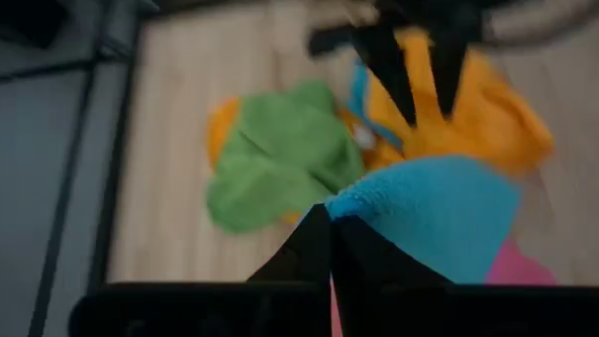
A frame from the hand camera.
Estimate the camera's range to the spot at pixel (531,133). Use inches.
Approximately 14.0 inches
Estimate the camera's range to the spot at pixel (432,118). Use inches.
Approximately 14.8 inches
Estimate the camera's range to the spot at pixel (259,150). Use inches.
Approximately 16.6 inches
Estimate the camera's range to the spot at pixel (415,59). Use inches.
Approximately 14.8 inches
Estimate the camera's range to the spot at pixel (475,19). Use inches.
Approximately 9.7 inches
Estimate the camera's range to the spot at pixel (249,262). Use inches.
Approximately 16.1 inches
